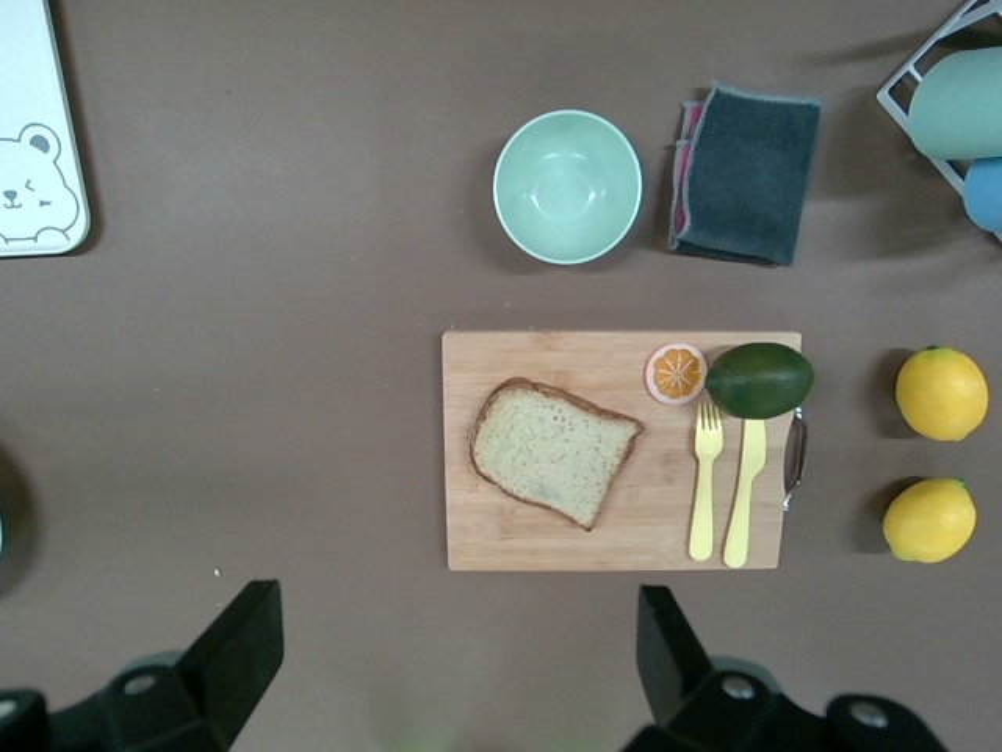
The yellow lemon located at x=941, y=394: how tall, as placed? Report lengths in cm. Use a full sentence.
The yellow lemon located at x=941, y=394 rises 6 centimetres from the table.
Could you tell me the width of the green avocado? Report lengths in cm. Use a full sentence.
The width across the green avocado works out to 8 centimetres.
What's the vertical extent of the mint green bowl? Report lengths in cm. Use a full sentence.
In this pose, the height of the mint green bowl is 5 centimetres.
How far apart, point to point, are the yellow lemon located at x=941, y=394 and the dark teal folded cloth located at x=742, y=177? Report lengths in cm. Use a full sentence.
Taking depth into account, the yellow lemon located at x=941, y=394 and the dark teal folded cloth located at x=742, y=177 are 26 centimetres apart.
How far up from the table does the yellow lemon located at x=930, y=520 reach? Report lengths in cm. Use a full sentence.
In this pose, the height of the yellow lemon located at x=930, y=520 is 6 centimetres.
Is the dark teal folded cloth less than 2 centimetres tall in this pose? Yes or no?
No.
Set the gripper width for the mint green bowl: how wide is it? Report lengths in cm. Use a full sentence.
Side to side, the width of the mint green bowl is about 12 centimetres.
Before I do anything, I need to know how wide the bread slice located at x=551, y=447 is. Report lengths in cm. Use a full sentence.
From the image, the width of the bread slice located at x=551, y=447 is estimated at 14 centimetres.
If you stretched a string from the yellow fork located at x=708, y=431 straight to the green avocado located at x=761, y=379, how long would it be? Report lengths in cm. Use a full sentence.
The vector from the yellow fork located at x=708, y=431 to the green avocado located at x=761, y=379 has a length of 8 centimetres.
